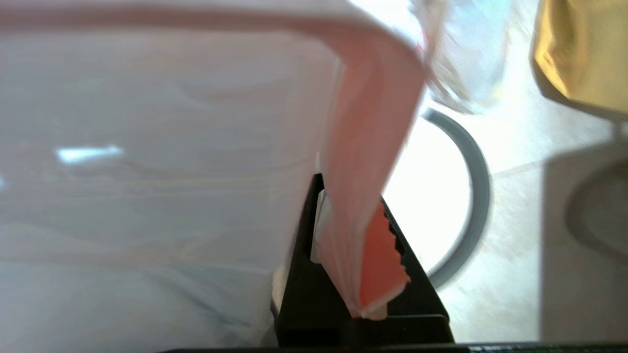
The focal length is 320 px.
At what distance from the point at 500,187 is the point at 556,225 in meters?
0.096

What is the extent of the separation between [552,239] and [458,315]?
0.142 metres

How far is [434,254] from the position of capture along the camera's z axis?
34.9cm

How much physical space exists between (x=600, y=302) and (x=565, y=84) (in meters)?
0.307

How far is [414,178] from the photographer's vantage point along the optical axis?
322 millimetres

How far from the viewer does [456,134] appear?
316 mm

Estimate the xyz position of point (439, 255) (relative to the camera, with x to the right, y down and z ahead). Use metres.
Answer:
(0.138, 0.086, 0.350)

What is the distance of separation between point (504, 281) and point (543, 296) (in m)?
0.067

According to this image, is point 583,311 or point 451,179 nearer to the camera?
point 451,179

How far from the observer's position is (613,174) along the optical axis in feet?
1.143

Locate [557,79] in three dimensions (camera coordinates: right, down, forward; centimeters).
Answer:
(23.9, -9.7, 30.8)

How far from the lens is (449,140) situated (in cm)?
31.8

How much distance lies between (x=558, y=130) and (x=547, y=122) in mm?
17

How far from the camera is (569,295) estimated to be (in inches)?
15.82

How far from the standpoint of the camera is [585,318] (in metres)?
0.419

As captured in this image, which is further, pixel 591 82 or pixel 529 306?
pixel 529 306

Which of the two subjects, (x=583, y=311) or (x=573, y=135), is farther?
(x=583, y=311)

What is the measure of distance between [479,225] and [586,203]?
0.131 meters

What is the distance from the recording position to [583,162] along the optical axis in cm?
34.0

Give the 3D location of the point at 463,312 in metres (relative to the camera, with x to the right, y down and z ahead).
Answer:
(0.181, 0.163, 0.381)

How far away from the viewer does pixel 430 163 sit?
320 millimetres
